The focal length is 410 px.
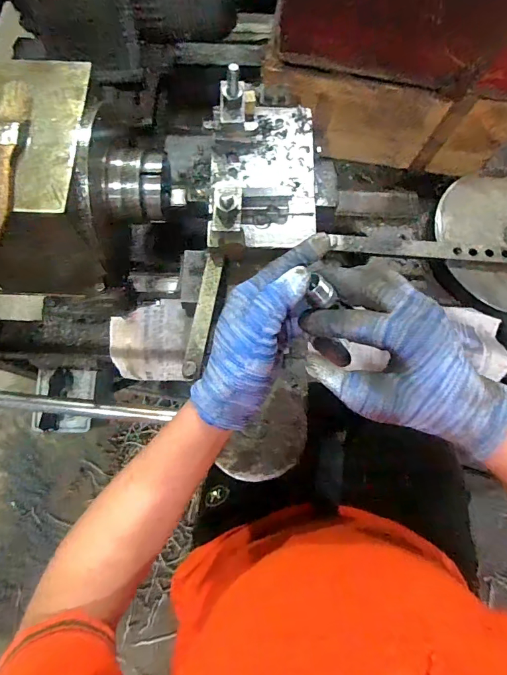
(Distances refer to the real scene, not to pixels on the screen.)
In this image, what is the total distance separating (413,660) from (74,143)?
415 millimetres

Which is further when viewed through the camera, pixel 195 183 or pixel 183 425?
pixel 195 183

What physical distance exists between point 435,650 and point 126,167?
1.345 ft

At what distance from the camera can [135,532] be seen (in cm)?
30.5

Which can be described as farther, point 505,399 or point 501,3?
point 501,3

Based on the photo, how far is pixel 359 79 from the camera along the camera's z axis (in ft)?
1.758

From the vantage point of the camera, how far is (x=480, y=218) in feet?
1.656

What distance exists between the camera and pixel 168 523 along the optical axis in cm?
32.2

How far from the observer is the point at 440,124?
56.9 cm

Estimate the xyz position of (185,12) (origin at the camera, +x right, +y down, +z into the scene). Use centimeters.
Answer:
(-8.7, -41.5, 49.2)

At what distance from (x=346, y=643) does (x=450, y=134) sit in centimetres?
60.5

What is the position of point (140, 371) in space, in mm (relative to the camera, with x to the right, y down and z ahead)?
(-169, 49, 615)

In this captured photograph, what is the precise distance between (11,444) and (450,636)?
134.0 cm

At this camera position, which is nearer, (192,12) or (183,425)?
(183,425)

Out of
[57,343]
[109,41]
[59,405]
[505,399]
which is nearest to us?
[505,399]

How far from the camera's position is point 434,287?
521 millimetres

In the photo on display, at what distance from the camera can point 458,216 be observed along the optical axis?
50.1 centimetres

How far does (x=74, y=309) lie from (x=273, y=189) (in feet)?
1.112

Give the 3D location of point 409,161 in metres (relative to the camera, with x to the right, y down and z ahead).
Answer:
(0.241, -0.276, 0.640)

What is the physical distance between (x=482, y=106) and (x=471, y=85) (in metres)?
0.038

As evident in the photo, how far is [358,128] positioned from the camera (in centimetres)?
59.2

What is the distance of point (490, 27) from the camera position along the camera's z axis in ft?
1.474

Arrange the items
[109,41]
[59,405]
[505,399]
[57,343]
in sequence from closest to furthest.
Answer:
1. [505,399]
2. [59,405]
3. [109,41]
4. [57,343]
